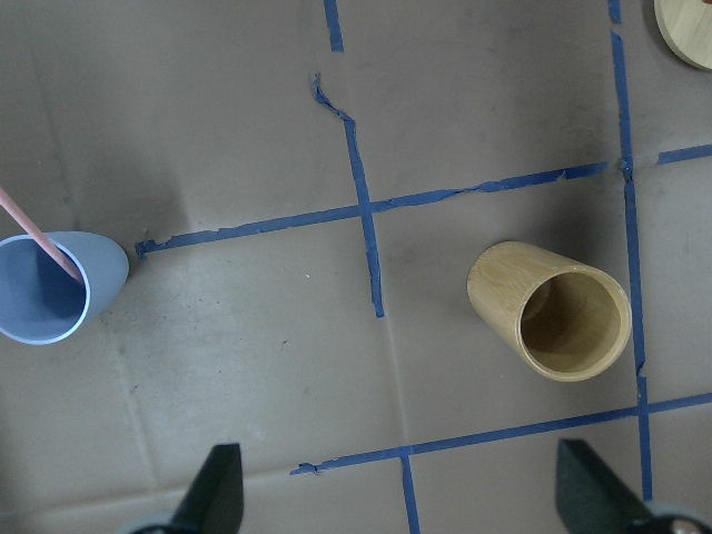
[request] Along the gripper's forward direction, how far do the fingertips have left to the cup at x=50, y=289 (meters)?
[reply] 0.263
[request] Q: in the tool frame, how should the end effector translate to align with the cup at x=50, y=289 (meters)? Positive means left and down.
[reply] +0.265, -0.015
